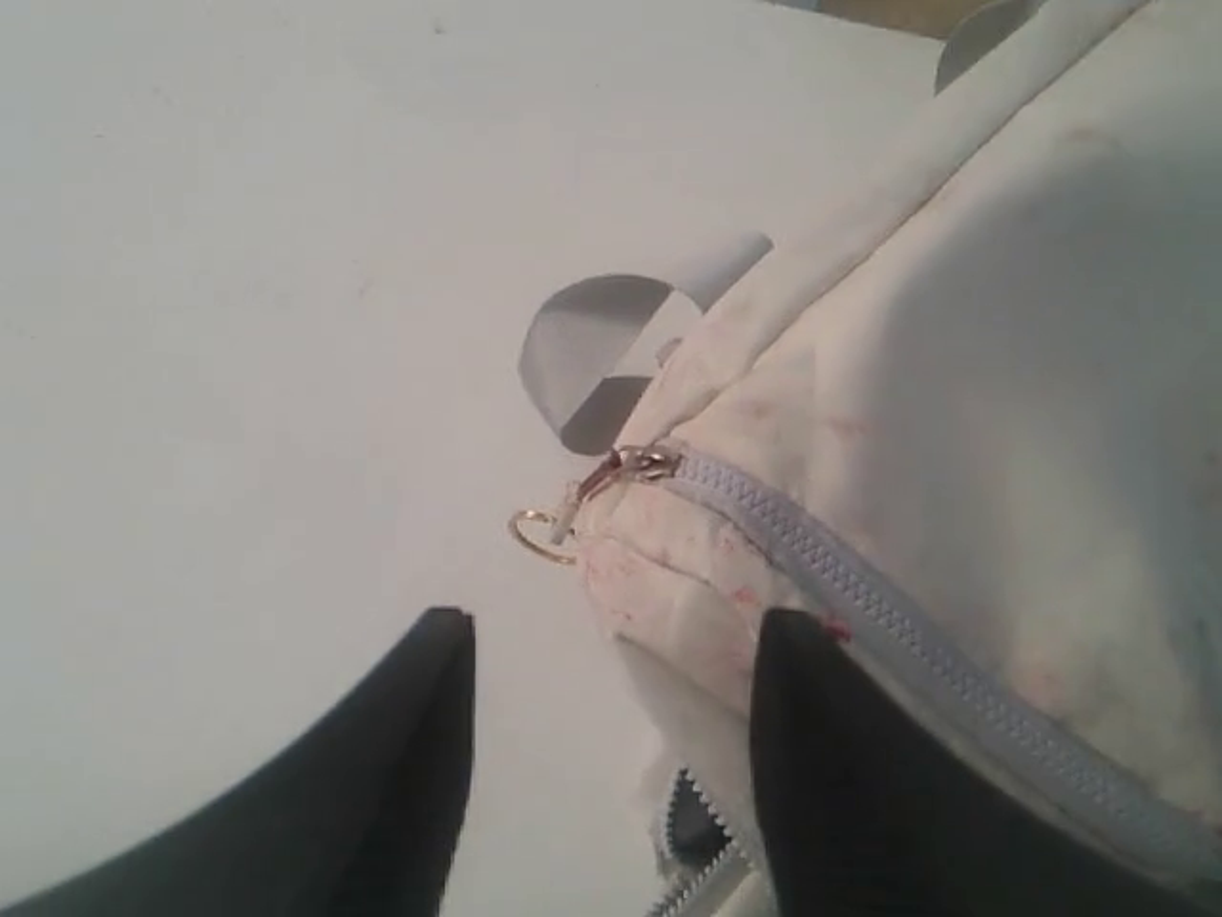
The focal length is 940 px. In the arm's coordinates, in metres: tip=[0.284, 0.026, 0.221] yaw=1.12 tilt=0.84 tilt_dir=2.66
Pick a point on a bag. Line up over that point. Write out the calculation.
Bag: at (993, 383)
Where the gripper would land: (587, 824)
Error right in the image ≈ 0.117 m
Error up in the image ≈ 0.112 m
Image right, in the arm's axes = (cos(yaw), sin(yaw)) = (cos(1.12), sin(1.12)) = (0.436, 0.900)
Image up, in the arm's axes = (-sin(yaw), cos(yaw)) = (-0.900, 0.436)
Move = error right · image right + error up · image up = 0.117 · (0.436, 0.900) + 0.112 · (-0.900, 0.436) = (-0.050, 0.154) m
New position = tip + move = (0.284, 0.026) + (-0.050, 0.154) = (0.234, 0.180) m
Distance to move = √((-0.050)² + 0.154²) = 0.162 m
Already lined up (within 0.02 m)? 0.162 ≥ 0.02, so no
